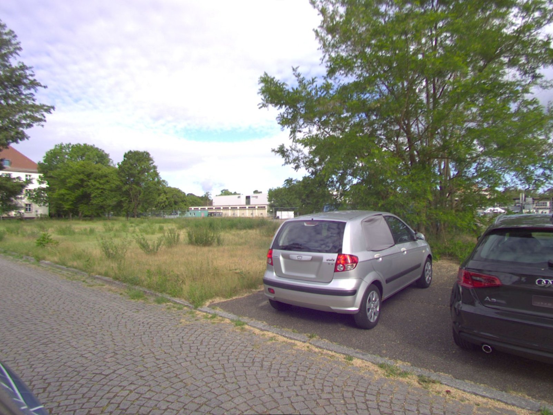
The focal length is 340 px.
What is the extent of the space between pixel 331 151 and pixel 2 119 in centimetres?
6030

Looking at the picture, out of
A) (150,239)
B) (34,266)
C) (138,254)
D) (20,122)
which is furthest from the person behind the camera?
(20,122)

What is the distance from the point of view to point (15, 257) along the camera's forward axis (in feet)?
43.6

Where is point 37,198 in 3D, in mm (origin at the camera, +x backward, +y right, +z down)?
(-77449, -52904, -1938)

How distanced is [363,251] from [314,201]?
16.8 ft

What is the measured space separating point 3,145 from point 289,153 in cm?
5331

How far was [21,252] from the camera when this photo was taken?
13420mm

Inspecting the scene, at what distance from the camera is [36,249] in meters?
13.5

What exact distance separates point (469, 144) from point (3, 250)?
713 inches

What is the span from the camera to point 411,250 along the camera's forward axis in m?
5.37

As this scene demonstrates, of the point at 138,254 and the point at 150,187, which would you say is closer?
the point at 138,254

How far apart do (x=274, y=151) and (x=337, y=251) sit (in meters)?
7.56

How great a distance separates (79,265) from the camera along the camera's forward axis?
981 cm

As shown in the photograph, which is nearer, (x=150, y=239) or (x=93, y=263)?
(x=93, y=263)

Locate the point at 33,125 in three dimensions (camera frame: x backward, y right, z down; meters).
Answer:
(-50.57, -35.22, -11.53)

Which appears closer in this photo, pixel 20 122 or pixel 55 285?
pixel 55 285

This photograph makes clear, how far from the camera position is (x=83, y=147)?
3159 inches

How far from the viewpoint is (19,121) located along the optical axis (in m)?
50.2

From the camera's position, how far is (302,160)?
39.4ft

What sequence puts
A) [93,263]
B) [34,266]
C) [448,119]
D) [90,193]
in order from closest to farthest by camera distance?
[448,119], [93,263], [34,266], [90,193]

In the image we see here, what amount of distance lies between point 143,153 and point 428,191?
183 ft

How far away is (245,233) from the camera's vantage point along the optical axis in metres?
22.1

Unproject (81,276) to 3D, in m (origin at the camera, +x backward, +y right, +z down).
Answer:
(-8.89, -4.96, 1.72)
